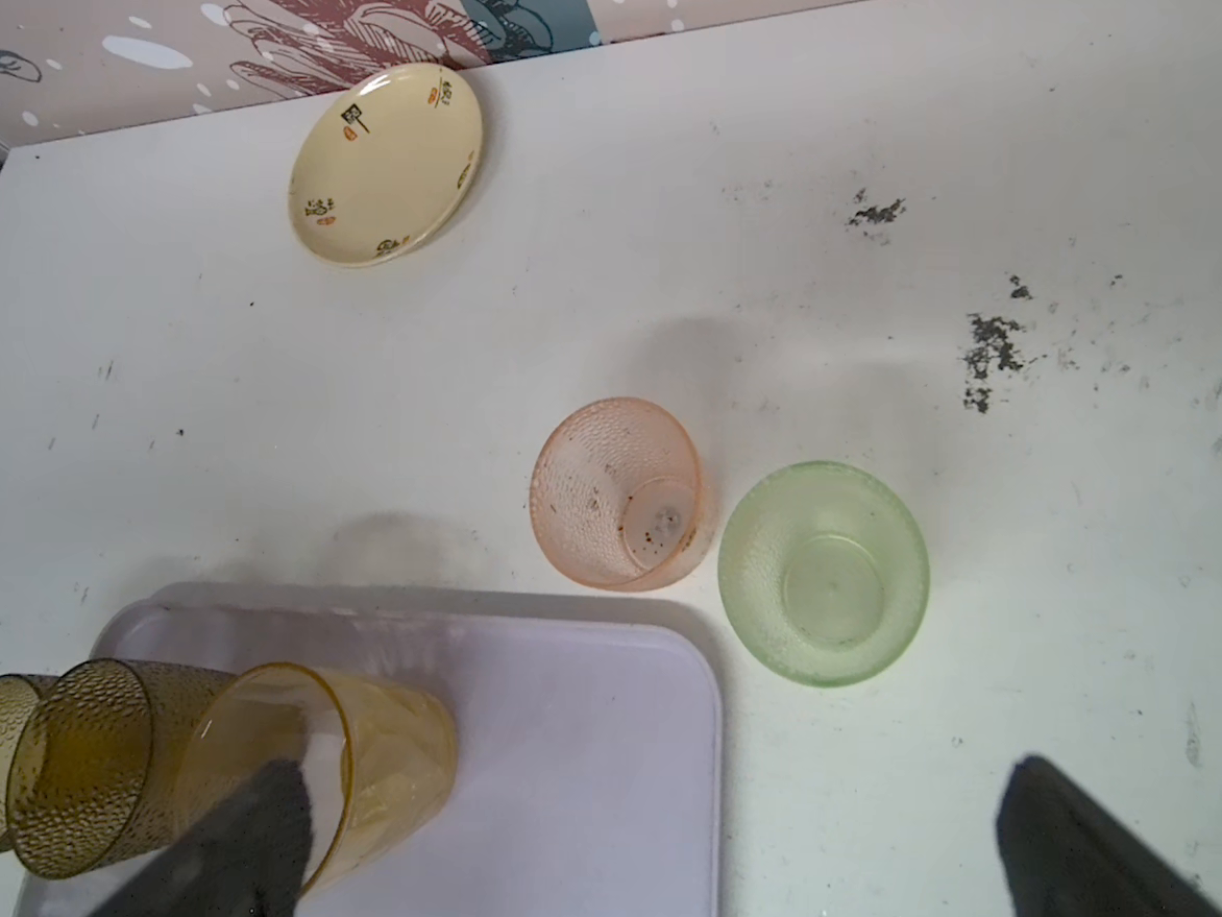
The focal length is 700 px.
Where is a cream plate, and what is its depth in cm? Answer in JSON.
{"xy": [384, 168], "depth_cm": 49.4}
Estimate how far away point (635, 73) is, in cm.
45.8
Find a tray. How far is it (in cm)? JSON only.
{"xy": [537, 911], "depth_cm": 31.0}
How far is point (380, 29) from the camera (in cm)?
50.9
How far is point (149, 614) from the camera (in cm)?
42.2
